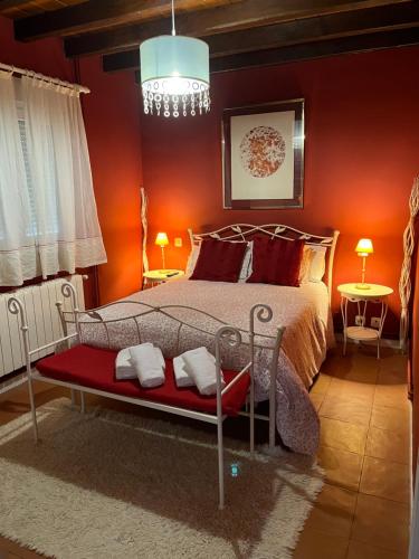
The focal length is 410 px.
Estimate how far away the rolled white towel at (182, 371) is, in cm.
209.2
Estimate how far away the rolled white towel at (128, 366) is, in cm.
220.3
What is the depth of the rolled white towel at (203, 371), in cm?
206.8
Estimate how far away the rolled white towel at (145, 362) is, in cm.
217.6
